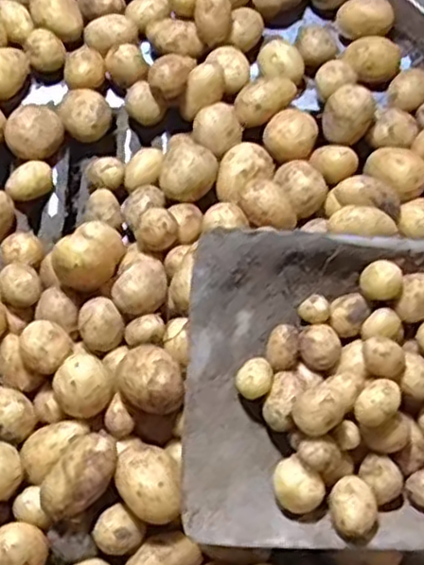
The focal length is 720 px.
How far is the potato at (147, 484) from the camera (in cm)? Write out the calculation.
Edges: (147, 444), (148, 523)
Actual span: about 5.3 cm
Span in pixels = sqrt((148 - 147)^2 + (523 - 444)^2) = 79 px
Depth = focal length * actual span / span in pixels = 720 * 5.3 / 79 = 48.3 cm
